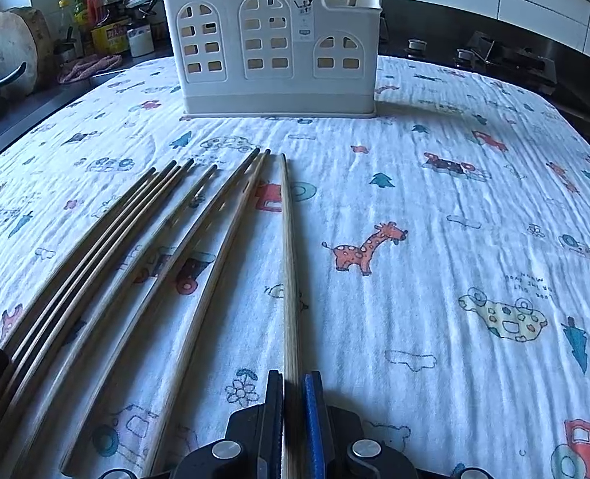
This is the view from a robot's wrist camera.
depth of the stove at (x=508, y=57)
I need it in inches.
Roughly 26.3 inches.
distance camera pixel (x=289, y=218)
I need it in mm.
I'd estimate 196 millimetres.
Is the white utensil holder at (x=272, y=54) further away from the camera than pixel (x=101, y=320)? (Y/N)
Y
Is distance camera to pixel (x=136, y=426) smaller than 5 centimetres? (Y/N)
N
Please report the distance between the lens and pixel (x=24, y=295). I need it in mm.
166 millimetres.
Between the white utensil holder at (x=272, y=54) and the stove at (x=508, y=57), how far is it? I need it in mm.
approx 726 millimetres
